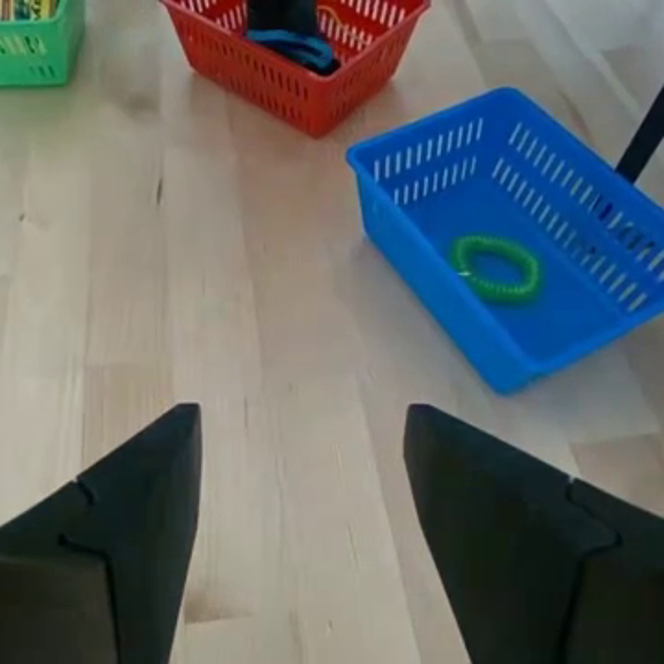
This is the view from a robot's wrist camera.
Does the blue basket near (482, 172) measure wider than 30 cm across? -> no
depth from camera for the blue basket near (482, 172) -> 37 cm
